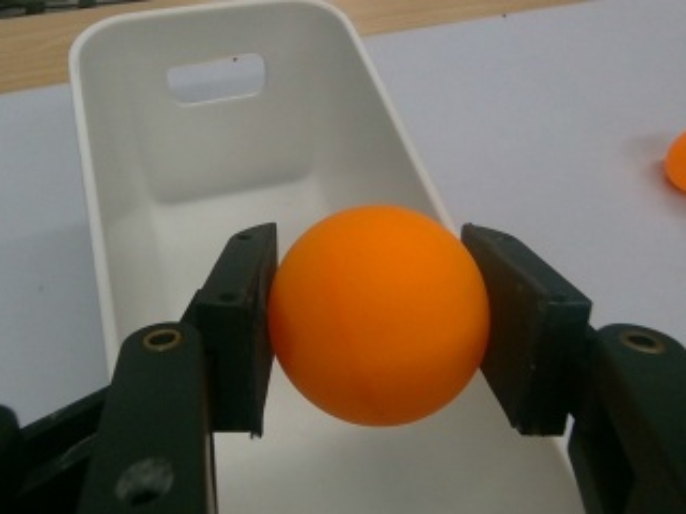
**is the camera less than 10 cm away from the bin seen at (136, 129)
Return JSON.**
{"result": false}

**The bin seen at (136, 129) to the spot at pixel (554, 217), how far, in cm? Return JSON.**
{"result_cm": 21.9}

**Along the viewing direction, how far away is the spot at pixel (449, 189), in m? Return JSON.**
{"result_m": 0.265}

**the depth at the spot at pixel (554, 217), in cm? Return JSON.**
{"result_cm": 26.3}

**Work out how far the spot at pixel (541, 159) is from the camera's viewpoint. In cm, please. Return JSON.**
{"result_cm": 28.2}

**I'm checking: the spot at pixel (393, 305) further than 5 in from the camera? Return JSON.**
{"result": false}

